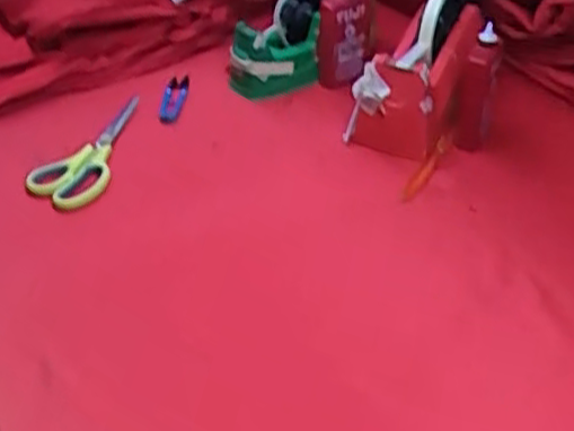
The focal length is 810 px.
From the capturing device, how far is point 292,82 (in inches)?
33.44

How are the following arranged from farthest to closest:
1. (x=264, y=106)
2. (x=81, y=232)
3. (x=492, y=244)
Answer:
1. (x=264, y=106)
2. (x=81, y=232)
3. (x=492, y=244)

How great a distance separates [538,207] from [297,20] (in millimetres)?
358

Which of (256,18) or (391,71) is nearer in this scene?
(391,71)

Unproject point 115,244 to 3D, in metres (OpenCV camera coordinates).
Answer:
(-0.162, 0.027, 0.770)

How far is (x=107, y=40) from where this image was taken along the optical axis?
93.3 centimetres

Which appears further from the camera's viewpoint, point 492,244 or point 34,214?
point 34,214

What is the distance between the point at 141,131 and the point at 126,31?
0.553ft

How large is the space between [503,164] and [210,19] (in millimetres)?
406

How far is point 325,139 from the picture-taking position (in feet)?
2.75

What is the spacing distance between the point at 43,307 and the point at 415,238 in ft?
1.18

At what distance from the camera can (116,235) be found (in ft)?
2.54

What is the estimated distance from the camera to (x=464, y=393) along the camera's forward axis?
2.261 feet

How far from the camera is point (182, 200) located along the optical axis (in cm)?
78.0

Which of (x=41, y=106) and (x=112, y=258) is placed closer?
(x=112, y=258)

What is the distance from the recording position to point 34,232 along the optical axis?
0.80 metres

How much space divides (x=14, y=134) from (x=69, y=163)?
0.09m

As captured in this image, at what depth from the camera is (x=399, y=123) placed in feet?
2.57

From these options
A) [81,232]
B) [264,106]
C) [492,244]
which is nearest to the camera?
[492,244]

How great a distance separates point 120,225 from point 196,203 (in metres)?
0.08

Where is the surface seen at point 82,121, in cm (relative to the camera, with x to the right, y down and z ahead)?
(-20.8, -9.6, 83.3)

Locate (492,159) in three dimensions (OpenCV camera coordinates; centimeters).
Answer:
(18.8, -5.1, 74.3)

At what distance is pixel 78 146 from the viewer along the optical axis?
0.81 meters
